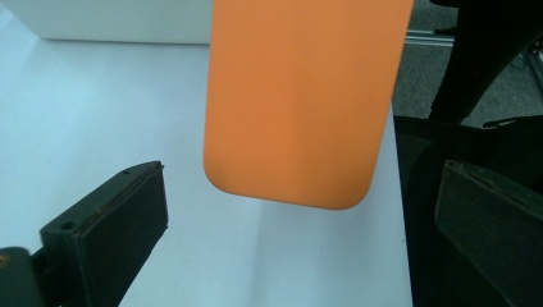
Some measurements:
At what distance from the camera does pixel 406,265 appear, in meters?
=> 0.185
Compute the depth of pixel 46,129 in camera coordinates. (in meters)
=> 0.244
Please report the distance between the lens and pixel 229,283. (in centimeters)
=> 18.4
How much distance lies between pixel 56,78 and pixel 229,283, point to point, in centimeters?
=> 25.9
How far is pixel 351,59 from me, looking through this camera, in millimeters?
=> 96
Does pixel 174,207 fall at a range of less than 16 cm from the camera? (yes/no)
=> no
